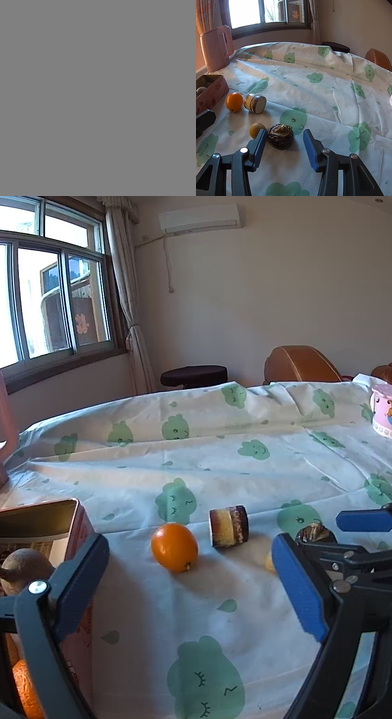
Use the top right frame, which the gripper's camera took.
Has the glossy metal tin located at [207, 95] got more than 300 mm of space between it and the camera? No
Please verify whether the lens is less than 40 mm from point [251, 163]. No
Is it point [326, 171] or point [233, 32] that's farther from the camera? Point [233, 32]
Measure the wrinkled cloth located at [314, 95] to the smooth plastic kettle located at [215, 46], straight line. 461 mm
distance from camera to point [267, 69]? 293 mm
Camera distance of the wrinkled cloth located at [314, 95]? 202 mm
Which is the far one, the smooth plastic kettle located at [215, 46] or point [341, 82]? The smooth plastic kettle located at [215, 46]
